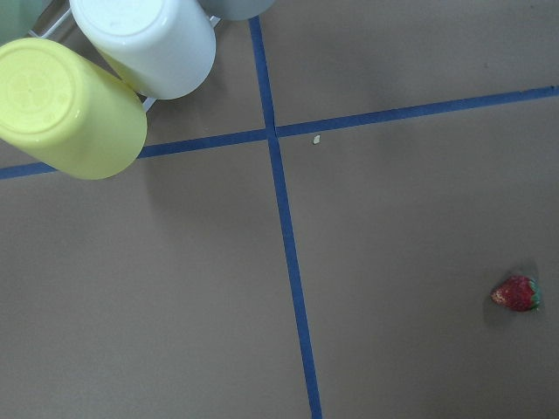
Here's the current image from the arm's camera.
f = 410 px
Q1. Checking: how far is pixel (513, 127) from my camera right now, in mm? Roughly is fine.
A1. 374 millimetres

Q2. What's the length of the vector from pixel (209, 216) to pixel (355, 365), in mm? Roughly is fine.
A2. 187 millimetres

Q3. What's the straight distance from pixel (513, 127) over to pixel (493, 72), in mm? Roughly is fine.
A3. 53 millimetres

